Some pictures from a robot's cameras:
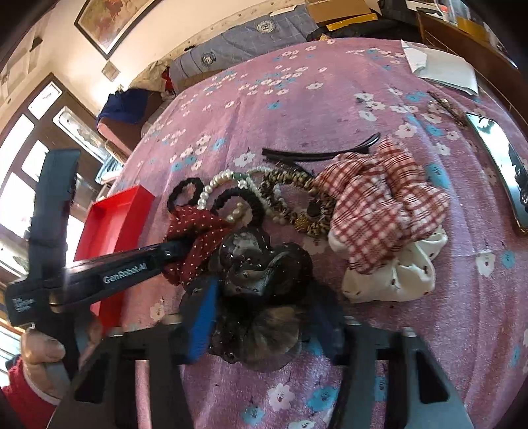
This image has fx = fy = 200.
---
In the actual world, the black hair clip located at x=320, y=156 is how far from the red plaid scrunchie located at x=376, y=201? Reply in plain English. Measured in 3D, the distance from the black hair clip located at x=320, y=156 to the red plaid scrunchie located at x=376, y=201 is 2.7 in.
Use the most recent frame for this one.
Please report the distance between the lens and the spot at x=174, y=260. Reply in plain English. The spot at x=174, y=260 appears at a camera distance of 6.3 in.
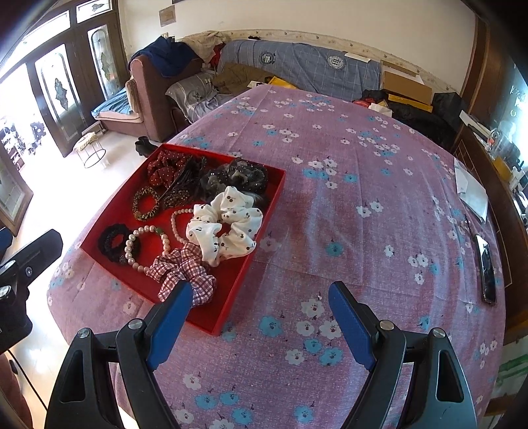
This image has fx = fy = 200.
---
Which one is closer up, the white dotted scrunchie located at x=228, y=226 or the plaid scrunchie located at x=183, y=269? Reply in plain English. Depth-wise, of the white dotted scrunchie located at x=228, y=226 and the plaid scrunchie located at x=183, y=269, the nearer is the plaid scrunchie.
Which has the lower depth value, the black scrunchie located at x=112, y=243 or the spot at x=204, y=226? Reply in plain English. In the comparison between the black scrunchie located at x=112, y=243 and the spot at x=204, y=226, the closer to the camera is the spot at x=204, y=226.
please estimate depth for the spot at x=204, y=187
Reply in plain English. The spot at x=204, y=187 lies at roughly 10.0 in from the camera.
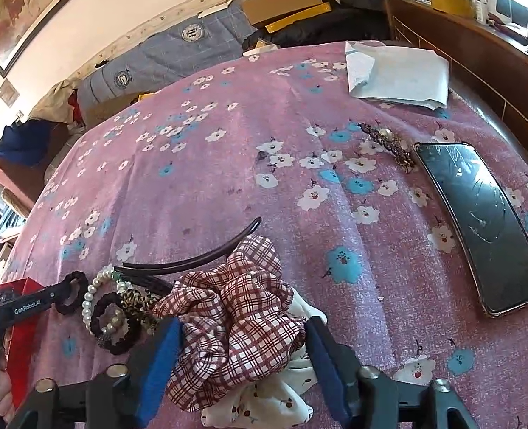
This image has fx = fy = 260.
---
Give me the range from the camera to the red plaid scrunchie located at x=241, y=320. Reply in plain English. The range from the camera to the red plaid scrunchie located at x=241, y=320 is 4.3 in.
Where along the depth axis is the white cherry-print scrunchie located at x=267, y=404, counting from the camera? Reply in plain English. Along the camera's viewing axis, the white cherry-print scrunchie located at x=267, y=404 is 4.2 in out.
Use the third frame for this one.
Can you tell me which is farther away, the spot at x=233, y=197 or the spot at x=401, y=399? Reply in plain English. Comparing the spot at x=233, y=197 with the spot at x=401, y=399, the object at greater depth is the spot at x=233, y=197.
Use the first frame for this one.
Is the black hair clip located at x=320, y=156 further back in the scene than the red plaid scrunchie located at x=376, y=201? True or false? True.
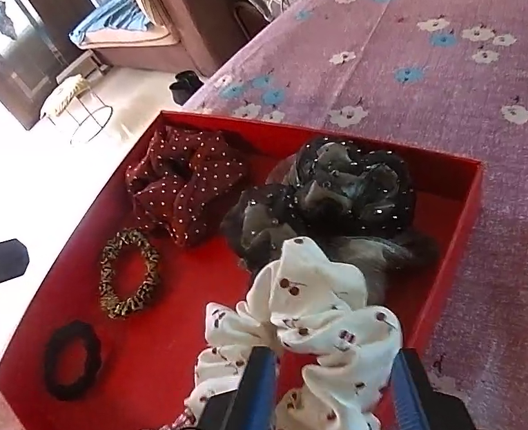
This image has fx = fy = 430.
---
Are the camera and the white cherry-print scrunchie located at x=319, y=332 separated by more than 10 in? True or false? False.
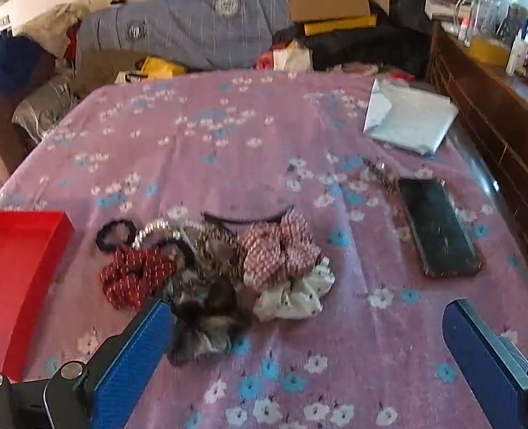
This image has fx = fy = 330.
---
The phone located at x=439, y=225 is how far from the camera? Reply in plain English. In this image, the depth of the phone located at x=439, y=225 is roughly 14.0 in.
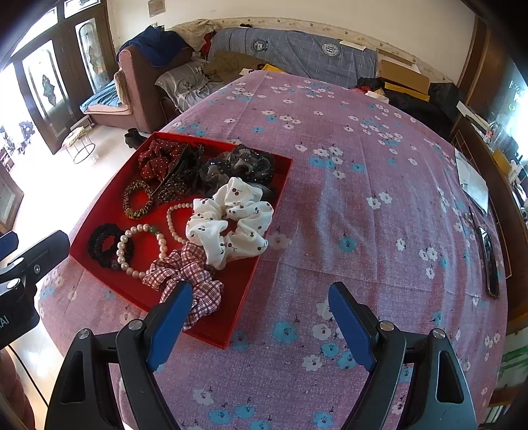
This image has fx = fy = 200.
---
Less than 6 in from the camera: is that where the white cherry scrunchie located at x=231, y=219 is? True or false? False.
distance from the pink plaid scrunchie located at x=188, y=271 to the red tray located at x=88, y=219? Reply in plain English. The distance from the pink plaid scrunchie located at x=188, y=271 to the red tray located at x=88, y=219 is 6.9 in.
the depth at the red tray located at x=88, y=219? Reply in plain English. From the lens, the red tray located at x=88, y=219 is about 7.8 in away.
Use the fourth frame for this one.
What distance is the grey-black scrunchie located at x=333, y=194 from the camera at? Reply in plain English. The grey-black scrunchie located at x=333, y=194 sits 7.1 in from the camera.
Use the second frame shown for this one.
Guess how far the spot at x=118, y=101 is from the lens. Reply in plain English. Measured from the camera, the spot at x=118, y=101 is 66.0 in away.
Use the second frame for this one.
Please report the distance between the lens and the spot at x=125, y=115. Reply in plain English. The camera sees the spot at x=125, y=115 at a depth of 59.7 in.
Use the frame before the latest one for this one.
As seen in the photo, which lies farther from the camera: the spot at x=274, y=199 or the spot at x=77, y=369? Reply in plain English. From the camera's viewpoint, the farther of the spot at x=274, y=199 and the spot at x=77, y=369 is the spot at x=274, y=199.
